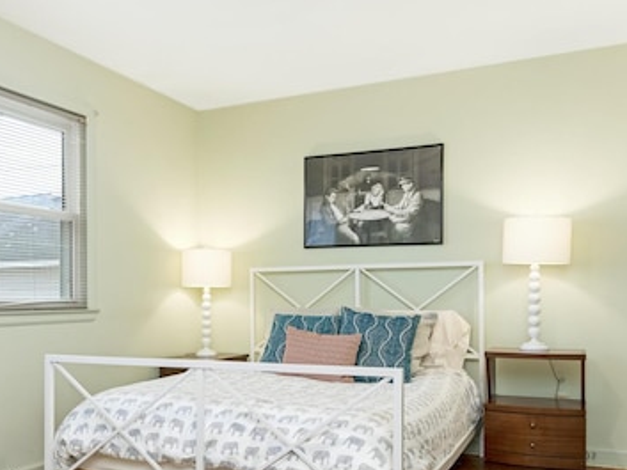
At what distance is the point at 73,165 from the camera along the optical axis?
3.85m

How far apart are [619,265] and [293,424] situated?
2.50 meters

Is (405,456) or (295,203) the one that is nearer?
(405,456)

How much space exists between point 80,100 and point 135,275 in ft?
3.83

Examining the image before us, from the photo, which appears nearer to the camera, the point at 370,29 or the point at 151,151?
the point at 370,29

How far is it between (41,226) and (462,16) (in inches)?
100

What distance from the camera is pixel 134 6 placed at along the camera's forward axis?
3339 millimetres

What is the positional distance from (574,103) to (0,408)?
3.73m

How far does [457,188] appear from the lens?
14.5 feet

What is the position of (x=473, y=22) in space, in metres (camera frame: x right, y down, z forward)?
(0.83, -1.12, 3.73)

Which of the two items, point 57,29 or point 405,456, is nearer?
point 405,456

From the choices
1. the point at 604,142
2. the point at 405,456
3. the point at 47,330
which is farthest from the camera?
the point at 604,142

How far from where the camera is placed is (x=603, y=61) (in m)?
4.18

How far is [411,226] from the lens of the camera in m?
4.46

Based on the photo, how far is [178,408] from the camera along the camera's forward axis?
2.62m

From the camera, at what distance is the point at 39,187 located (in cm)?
362

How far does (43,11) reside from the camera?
3.33 meters

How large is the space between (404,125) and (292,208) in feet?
3.13

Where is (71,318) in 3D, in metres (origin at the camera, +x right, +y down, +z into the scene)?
(-1.42, 0.49, 3.69)

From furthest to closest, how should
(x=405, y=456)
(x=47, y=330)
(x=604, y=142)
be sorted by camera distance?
1. (x=604, y=142)
2. (x=47, y=330)
3. (x=405, y=456)

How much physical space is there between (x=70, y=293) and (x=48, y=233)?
0.38m

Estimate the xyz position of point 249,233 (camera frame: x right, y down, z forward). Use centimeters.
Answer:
(-49, -1, 490)

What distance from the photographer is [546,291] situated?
13.6ft
